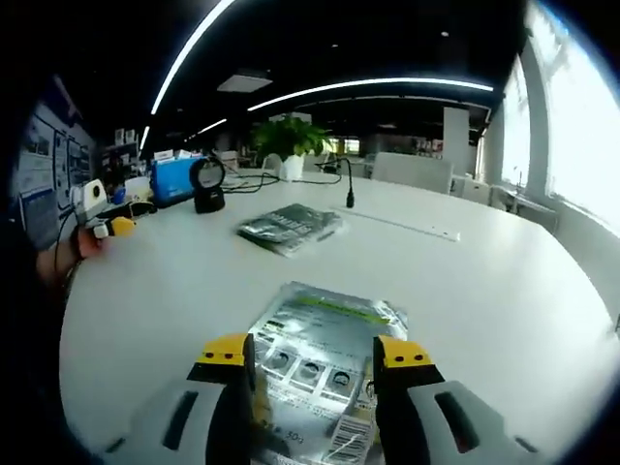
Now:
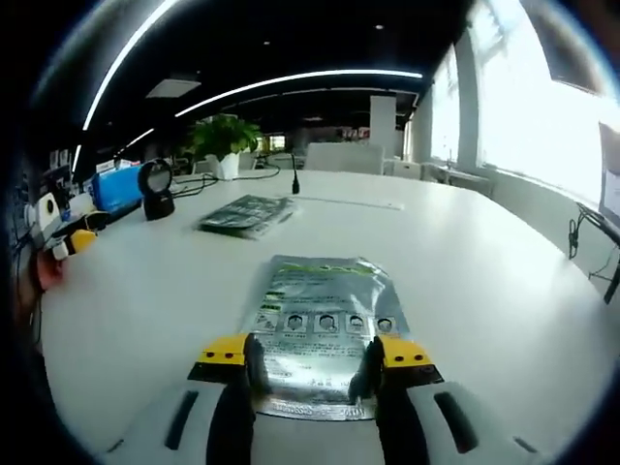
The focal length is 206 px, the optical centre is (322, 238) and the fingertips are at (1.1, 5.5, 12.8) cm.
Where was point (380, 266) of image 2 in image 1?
[404, 316]
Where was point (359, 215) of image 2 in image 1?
[407, 242]
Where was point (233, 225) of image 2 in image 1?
[268, 236]
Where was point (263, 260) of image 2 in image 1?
[284, 282]
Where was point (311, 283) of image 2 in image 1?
[315, 323]
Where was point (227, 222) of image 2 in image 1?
[263, 232]
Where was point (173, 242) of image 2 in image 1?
[210, 243]
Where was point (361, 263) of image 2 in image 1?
[379, 310]
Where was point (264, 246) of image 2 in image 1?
[292, 266]
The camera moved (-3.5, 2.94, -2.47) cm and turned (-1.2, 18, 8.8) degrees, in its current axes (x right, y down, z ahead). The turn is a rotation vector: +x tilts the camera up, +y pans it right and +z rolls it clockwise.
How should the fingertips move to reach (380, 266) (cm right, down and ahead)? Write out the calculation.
Match in image 1: (404, 316)
Lens distortion: too large to triangulate
Depth by eye ≈ 20.8 cm
Right of the camera ≈ 6.0 cm
Down from the camera ≈ 2.9 cm
From the fingertips = (right, down, depth) - fingertips = (6.0, 2.9, 20.8) - (1.1, 5.5, 12.8) = (4.9, -2.6, 8.0) cm
Between the fingers? no
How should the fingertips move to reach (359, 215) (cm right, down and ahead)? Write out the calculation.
Match in image 1: (407, 242)
Lens distortion: too large to triangulate
Depth by eye ≈ 35.6 cm
Right of the camera ≈ 6.5 cm
Down from the camera ≈ -4.1 cm
From the fingertips = (right, down, depth) - fingertips = (6.5, -4.1, 35.6) - (1.1, 5.5, 12.8) = (5.4, -9.6, 22.8) cm
Between the fingers? no
